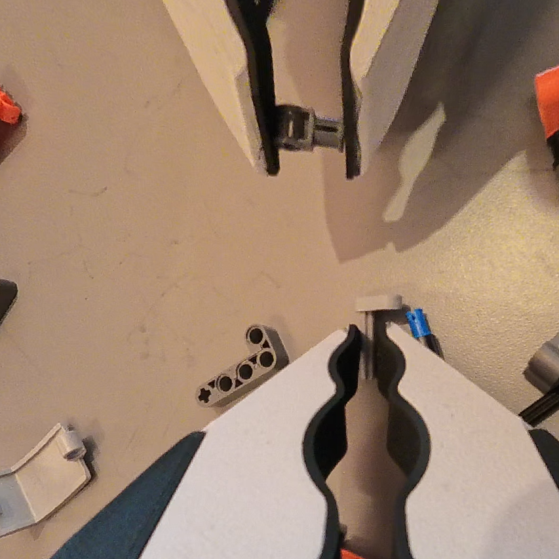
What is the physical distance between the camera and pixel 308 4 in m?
0.19

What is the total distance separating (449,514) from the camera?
0.07 meters

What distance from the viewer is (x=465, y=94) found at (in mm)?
154

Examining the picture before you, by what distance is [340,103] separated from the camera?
174 mm

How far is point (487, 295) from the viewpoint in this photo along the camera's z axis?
13.8cm

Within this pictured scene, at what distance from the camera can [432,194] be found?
152 mm
